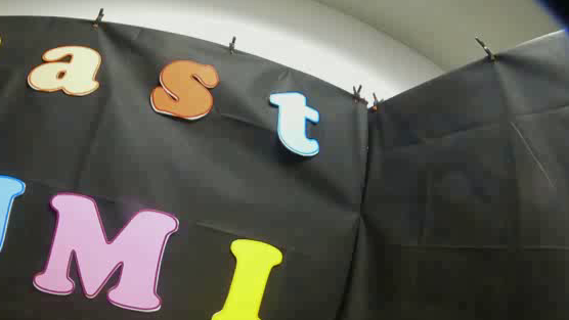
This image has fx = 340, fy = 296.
Q1. Depth check: which is nearer the camera, the spot at 374,186 or the spot at 169,273?
[1] the spot at 374,186
[2] the spot at 169,273
A1. [2] the spot at 169,273

Q2. Depth check: which is nearer the camera, the spot at 114,59 or the spot at 335,113?
[1] the spot at 114,59
[2] the spot at 335,113
A2. [1] the spot at 114,59

Q3. Depth check: which is nearer the camera, the spot at 149,10 or the spot at 151,173?
[1] the spot at 149,10
[2] the spot at 151,173
A3. [2] the spot at 151,173

Q4. Camera distance of the spot at 125,71?
[1] 163.3cm
[2] 96.2cm
[3] 277.0cm
A4. [2] 96.2cm

